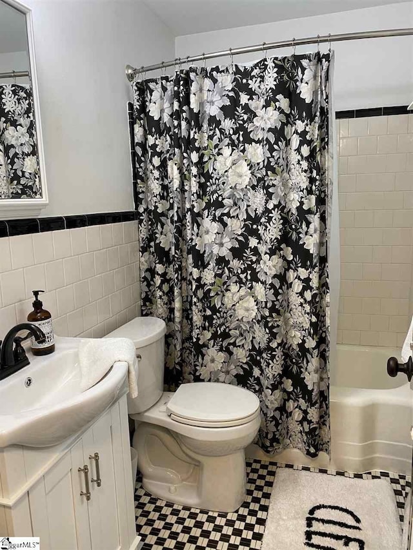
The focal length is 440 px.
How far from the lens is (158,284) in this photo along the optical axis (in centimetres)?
248

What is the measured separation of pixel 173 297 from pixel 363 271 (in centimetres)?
131

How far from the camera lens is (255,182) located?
2176mm

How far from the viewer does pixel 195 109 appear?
7.25 feet

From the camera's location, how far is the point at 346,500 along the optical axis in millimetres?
2094

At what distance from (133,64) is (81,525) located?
2.18 metres

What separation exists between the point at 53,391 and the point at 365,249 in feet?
7.06

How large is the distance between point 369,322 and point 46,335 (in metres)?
2.17

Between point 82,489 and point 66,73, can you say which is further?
point 66,73

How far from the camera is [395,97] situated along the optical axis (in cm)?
267

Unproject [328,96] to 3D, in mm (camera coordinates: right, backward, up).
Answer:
(563, -2029, 823)

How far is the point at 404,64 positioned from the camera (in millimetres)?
2613

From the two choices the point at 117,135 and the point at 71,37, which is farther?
the point at 117,135

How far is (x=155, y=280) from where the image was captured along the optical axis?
249 cm

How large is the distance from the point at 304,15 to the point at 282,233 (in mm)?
1474

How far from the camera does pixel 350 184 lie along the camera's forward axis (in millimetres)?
2857

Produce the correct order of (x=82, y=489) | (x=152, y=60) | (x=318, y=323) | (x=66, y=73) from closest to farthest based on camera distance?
(x=82, y=489)
(x=66, y=73)
(x=318, y=323)
(x=152, y=60)

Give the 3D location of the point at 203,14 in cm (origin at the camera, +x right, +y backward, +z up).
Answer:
(-2, -261, 154)

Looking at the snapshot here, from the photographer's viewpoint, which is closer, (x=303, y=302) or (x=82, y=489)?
(x=82, y=489)

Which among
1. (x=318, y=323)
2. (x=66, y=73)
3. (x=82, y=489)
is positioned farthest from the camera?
(x=318, y=323)

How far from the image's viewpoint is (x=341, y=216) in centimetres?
290

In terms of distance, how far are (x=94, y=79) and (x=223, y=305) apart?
127cm

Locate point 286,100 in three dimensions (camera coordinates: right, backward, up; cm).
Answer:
(37, -206, 81)
